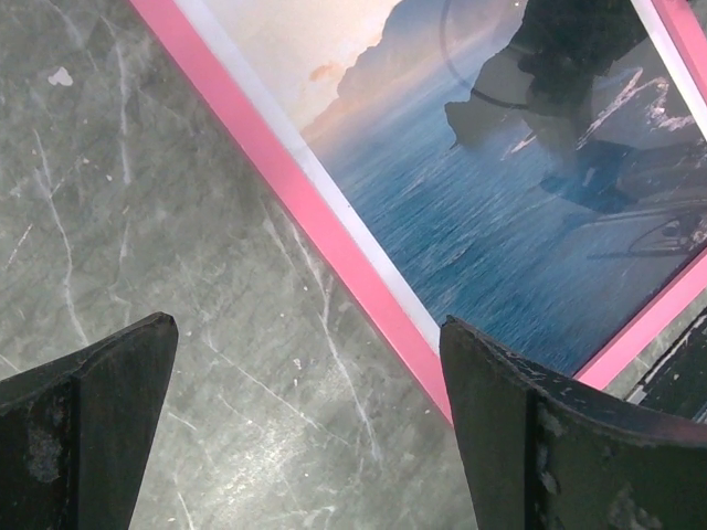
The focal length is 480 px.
Q: Quick one: depth of the spot at pixel [252, 209]? Tell me briefly.
A: Maybe 30.0 cm.
Q: Quick one: depth of the spot at pixel [665, 133]? Tell me briefly.
A: Maybe 38.8 cm.
Q: Quick one: depth of the spot at pixel [572, 69]? Tell me briefly.
A: Maybe 35.6 cm.
Q: Quick one: depth of the spot at pixel [303, 114]? Tell me briefly.
A: Maybe 29.7 cm.
Q: Quick one: depth of the spot at pixel [507, 178]? Tell me briefly.
A: Maybe 34.3 cm.
